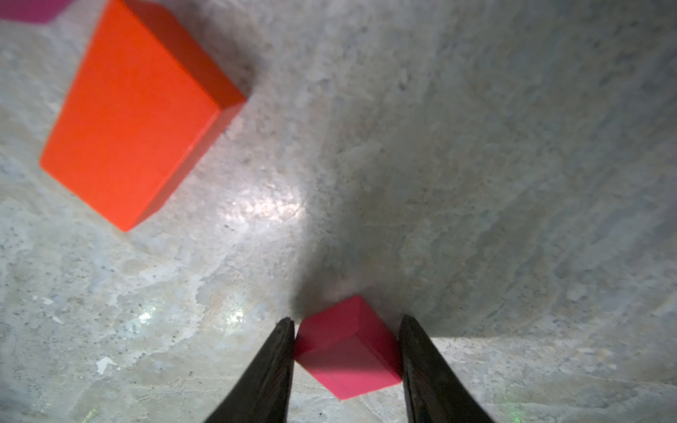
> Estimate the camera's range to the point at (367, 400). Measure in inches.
~5 in
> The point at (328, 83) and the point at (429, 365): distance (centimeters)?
~8 cm
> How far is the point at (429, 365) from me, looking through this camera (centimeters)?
~7 cm
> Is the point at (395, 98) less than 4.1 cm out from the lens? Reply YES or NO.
NO
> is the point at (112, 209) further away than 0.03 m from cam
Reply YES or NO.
YES
